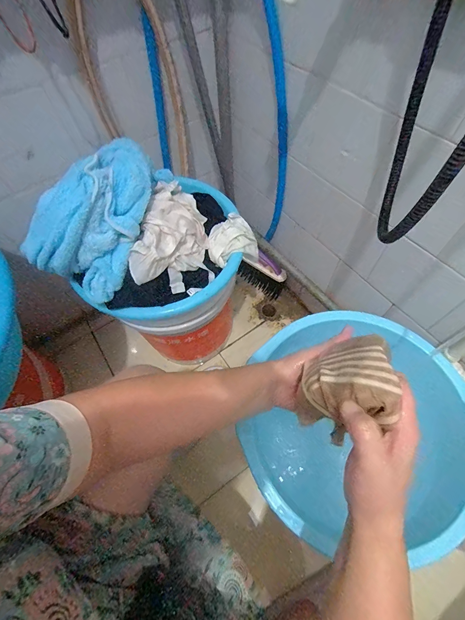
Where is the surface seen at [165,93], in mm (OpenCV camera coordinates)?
(-145, -465, 613)

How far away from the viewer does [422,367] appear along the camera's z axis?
18.84 inches

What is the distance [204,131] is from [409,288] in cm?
58.0

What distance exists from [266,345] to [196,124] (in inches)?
21.82

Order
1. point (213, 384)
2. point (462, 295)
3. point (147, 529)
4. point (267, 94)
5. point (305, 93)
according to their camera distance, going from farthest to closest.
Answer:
point (267, 94) → point (305, 93) → point (462, 295) → point (147, 529) → point (213, 384)

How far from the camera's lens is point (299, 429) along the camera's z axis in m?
0.483

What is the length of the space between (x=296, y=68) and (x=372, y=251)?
1.135 ft

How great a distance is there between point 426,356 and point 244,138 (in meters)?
0.634

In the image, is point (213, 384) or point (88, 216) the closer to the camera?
point (213, 384)

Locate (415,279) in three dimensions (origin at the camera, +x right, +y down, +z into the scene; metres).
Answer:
(0.330, -0.056, 0.515)

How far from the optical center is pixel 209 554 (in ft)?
1.371

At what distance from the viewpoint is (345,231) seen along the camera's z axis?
1.950ft

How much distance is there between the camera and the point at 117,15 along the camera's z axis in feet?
1.677

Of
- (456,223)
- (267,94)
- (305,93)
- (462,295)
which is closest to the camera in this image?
(456,223)

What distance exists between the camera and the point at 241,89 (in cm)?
62.9

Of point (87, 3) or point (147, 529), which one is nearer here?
point (147, 529)

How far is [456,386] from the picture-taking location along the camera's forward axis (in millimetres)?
441

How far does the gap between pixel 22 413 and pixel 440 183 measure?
0.415m

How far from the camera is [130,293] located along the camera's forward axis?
465mm

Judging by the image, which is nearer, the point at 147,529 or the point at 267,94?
the point at 147,529

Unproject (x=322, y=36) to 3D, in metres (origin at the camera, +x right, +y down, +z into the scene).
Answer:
(0.134, -0.406, 0.424)

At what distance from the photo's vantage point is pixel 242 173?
0.786m

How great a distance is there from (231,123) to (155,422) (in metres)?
0.690
